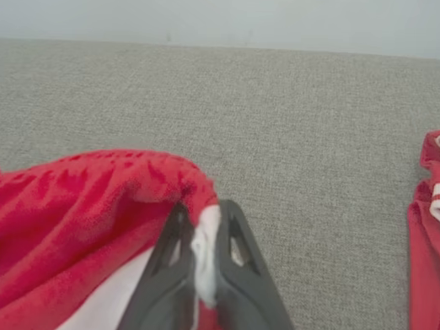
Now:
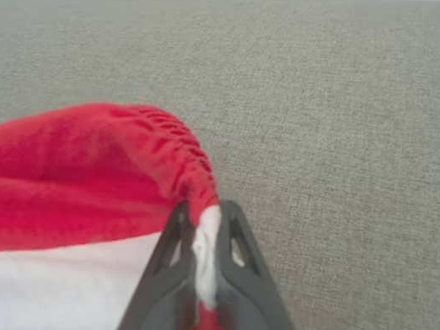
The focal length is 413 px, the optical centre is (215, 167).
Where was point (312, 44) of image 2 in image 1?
[174, 91]
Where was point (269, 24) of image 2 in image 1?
[143, 71]
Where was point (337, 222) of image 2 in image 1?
hidden
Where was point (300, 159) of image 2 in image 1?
hidden
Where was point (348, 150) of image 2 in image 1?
hidden
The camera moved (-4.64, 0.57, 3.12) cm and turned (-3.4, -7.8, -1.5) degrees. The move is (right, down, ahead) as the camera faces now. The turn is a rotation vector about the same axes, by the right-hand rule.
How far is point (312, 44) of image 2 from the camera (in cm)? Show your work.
Match in image 1: (174, 91)
Lens distortion: small
With the camera's turn undone = (174, 91) rotated by (3.4, 7.8, 1.5) degrees = (233, 65)
Shift in x = 233 − 312 = -79 px
Pixels from centre = 233 − 215 = 18 px
Depth = (focal length × move right − pixels from centre × move ahead) / shift = (413 × (-4.64) − 18 × 3.12) / (-79) = (-1916.32 − 56.16) / (-79) = -1972.48 / (-79) = 25.0 cm
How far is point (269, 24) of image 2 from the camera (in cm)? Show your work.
Match in image 1: (143, 71)
Lens distortion: small
With the camera's turn undone = (143, 71) rotated by (3.4, 7.8, 1.5) degrees = (202, 45)
Shift in x = 202 − 269 = -67 px
Pixels from centre = 202 − 215 = -13 px
Depth = (focal length × move right − pixels from centre × move ahead) / shift = (413 × (-4.64) − (-13) × 3.12) / (-67) = (-1916.32 − (-40.56)) / (-67) = -1875.76 / (-67) = 28.0 cm
